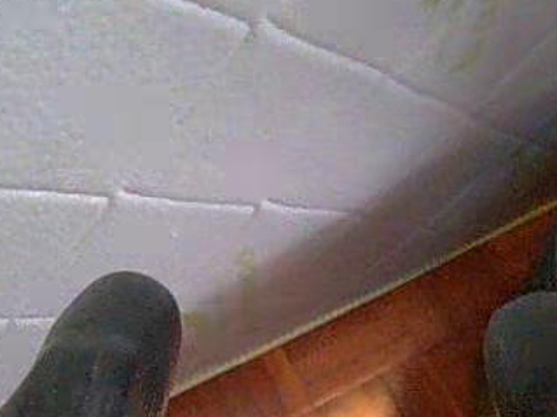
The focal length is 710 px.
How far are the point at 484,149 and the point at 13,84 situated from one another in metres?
0.362

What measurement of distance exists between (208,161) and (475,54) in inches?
6.50

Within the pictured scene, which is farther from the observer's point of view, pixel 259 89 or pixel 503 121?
pixel 503 121

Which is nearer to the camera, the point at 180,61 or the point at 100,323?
the point at 100,323

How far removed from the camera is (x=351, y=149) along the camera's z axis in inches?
16.80

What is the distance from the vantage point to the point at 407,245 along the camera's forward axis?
62.6 centimetres

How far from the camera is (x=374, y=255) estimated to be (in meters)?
0.608

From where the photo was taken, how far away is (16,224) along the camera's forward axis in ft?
1.080

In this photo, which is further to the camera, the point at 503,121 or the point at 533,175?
the point at 533,175

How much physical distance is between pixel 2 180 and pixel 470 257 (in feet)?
1.702

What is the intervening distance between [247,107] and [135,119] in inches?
2.25

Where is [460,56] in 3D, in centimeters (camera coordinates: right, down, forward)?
(10.0, -8.3, 40.2)

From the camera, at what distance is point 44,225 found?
341 mm

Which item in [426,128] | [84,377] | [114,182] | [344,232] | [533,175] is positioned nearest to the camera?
[84,377]

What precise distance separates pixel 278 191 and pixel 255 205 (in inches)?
0.62

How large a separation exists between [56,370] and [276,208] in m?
0.373

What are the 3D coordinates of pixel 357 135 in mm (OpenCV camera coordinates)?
(45, -42, 418)

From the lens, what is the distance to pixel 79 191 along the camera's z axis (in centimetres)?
33.2

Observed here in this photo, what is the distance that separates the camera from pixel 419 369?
26.18 inches

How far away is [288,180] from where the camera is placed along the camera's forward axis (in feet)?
1.383

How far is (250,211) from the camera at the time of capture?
1.414 feet

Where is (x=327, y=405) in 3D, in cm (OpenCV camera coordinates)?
(4.4, 18.4, 64.8)

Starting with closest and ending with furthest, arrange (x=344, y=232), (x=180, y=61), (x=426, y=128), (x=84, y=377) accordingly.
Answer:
(x=84, y=377)
(x=180, y=61)
(x=426, y=128)
(x=344, y=232)
